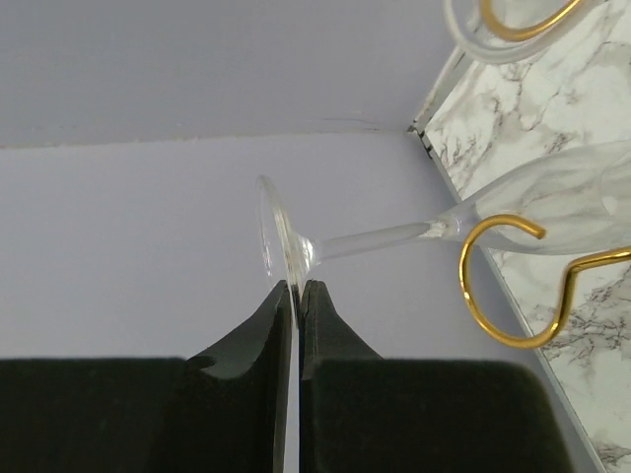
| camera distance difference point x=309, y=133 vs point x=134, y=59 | 190 mm |
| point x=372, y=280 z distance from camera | 501 mm |
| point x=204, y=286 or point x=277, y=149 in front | Point x=204, y=286 |
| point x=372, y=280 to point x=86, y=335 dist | 325 mm |
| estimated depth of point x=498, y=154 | 493 mm |
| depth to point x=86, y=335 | 375 mm |
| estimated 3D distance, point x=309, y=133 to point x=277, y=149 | 66 mm |
